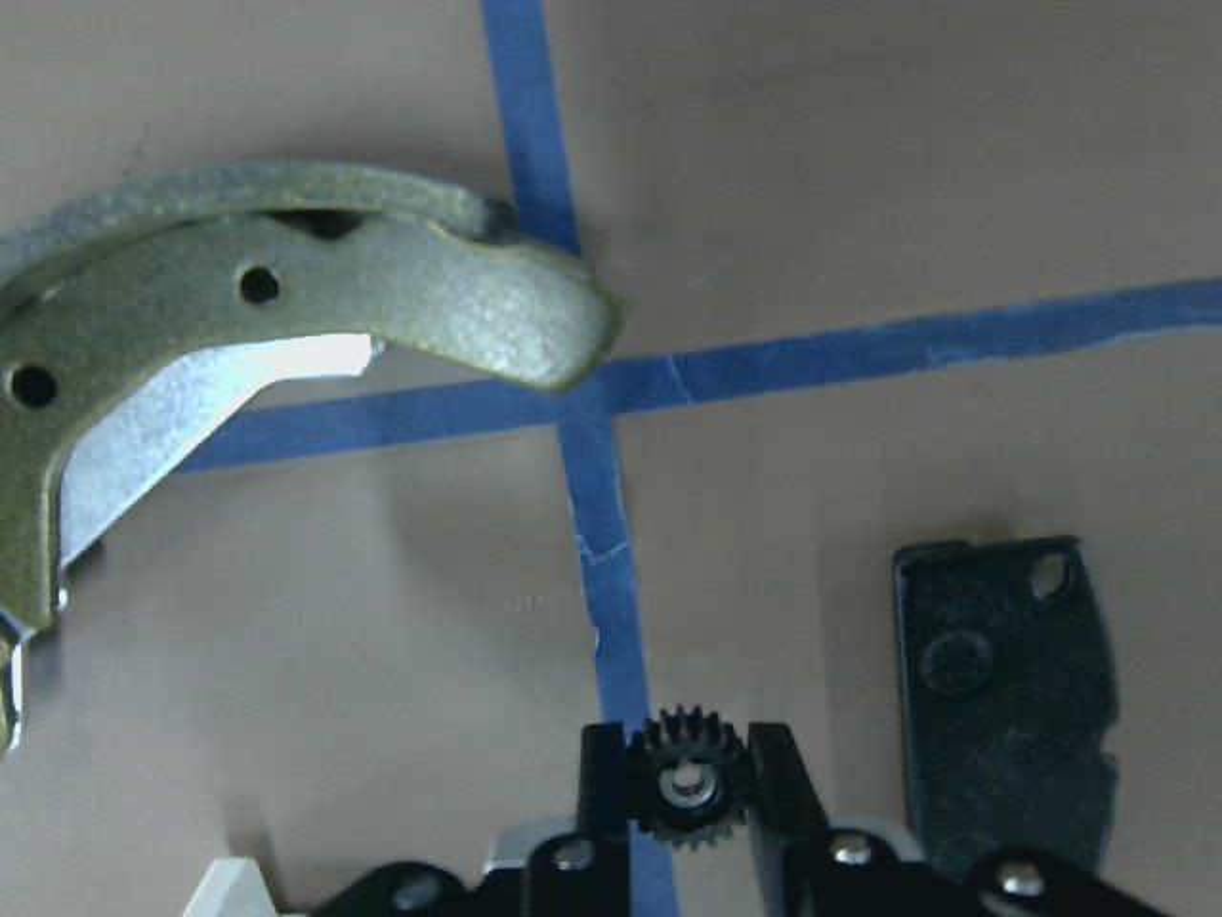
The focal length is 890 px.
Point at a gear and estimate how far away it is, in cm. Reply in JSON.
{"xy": [690, 755], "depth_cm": 14.7}
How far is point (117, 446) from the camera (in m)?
0.150
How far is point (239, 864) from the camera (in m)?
0.182
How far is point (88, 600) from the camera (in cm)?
17.2
